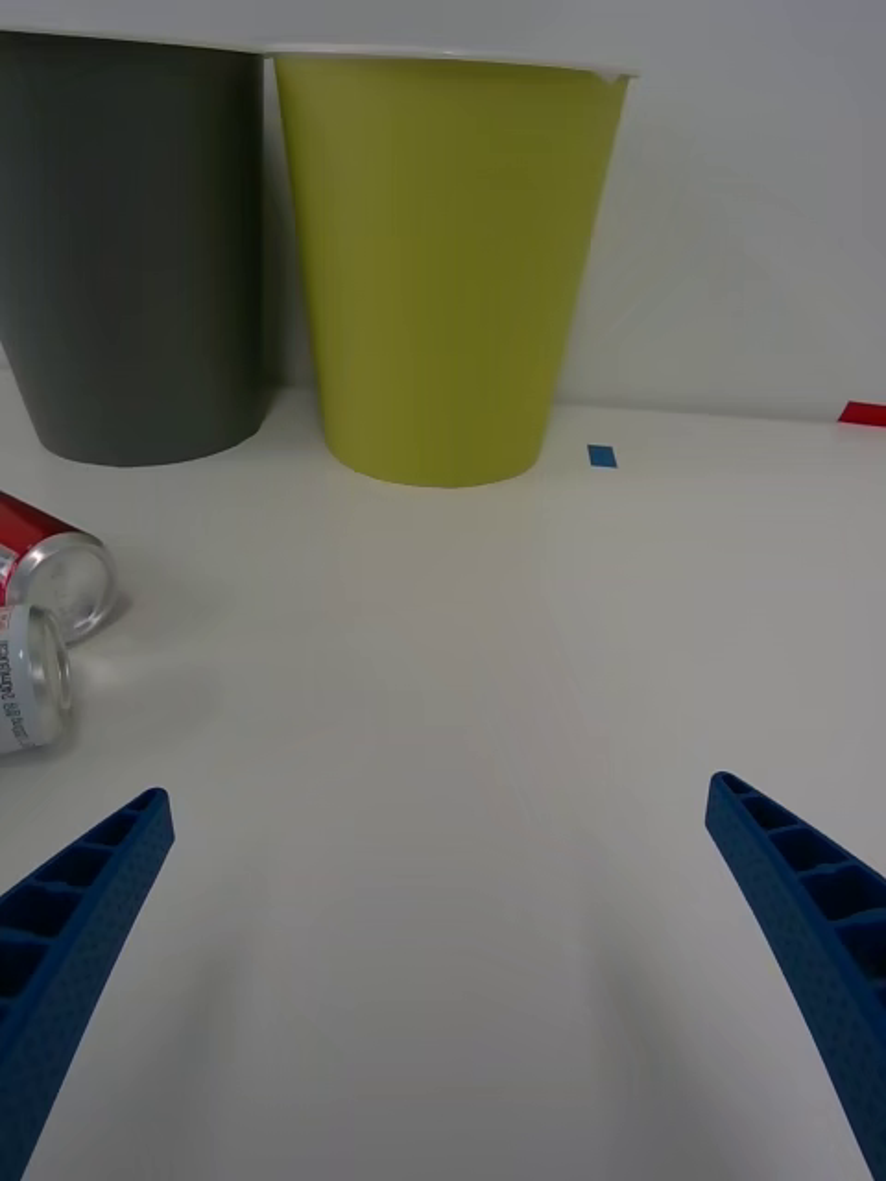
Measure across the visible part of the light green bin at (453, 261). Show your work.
Actual span: about 22.5 cm
Edges: (445, 486), (452, 62)
Span in the image = sqrt((452 - 445)^2 + (486 - 62)^2) = 424 px
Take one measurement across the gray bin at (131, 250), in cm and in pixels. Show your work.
Actual span: about 22.8 cm
Edges: (140, 43), (140, 465)
Span in the image = 465 - 43 = 422 px
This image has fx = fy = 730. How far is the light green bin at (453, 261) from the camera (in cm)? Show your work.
Depth = focal length * actual span / span in the image = 730 * 22.5 / 424 = 38.7 cm
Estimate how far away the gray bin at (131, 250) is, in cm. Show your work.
Depth = focal length * actual span / span in the image = 730 * 22.8 / 422 = 39.4 cm
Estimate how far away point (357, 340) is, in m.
0.42
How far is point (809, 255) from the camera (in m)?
0.54
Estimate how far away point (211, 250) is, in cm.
41.7
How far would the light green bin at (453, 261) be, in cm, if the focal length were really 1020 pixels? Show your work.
Depth = focal length * actual span / span in the image = 1020 * 22.5 / 424 = 54.1 cm
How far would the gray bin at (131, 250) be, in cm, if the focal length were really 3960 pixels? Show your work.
Depth = focal length * actual span / span in the image = 3960 * 22.8 / 422 = 214.0 cm
